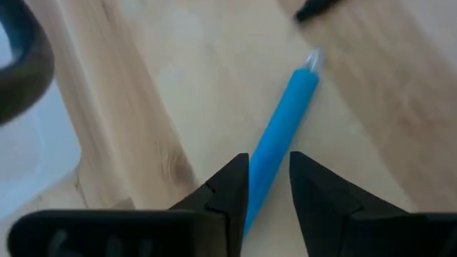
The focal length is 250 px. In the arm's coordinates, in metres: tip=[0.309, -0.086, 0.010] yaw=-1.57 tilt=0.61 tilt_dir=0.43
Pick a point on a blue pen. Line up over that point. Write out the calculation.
Blue pen: pixel (269, 153)
Where the gripper would land: (274, 165)
Gap right in the picture ≈ -0.003 m
Gap up in the picture ≈ 0.006 m
Picture right, in the arm's axes = (cos(yaw), sin(yaw)) = (cos(-1.57), sin(-1.57)) = (0.001, -1.000)
Picture up, in the arm's axes = (-sin(yaw), cos(yaw)) = (1.000, 0.001)
Move = gap right * picture right + gap up * picture up = -0.003 * (0.001, -1.000) + 0.006 * (1.000, 0.001) = (0.006, 0.003) m
New position = tip + move = (0.309, -0.086) + (0.006, 0.003) = (0.315, -0.083) m
Distance to move = sqrt(0.006^2 + 0.003^2) = 0.007 m
Already lined up (within 0.02 m)? 0.007 < 0.02, so yes
